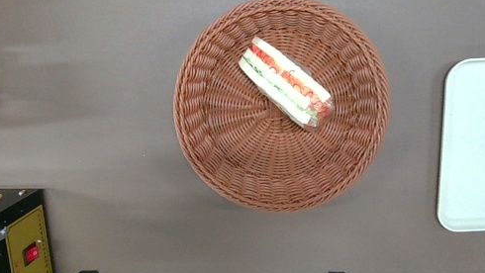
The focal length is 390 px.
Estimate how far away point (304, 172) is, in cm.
58.3
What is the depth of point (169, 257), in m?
0.637
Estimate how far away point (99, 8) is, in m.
0.553
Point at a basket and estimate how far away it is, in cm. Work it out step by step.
Pixel: (249, 153)
Opposite edges: (174, 104), (388, 104)
Span in pixels = 388 - 174 = 214 px
True span: about 29.0 cm
Distance from the camera = focal length * true span / span in pixels = 390 * 29.0 / 214 = 52.9 cm
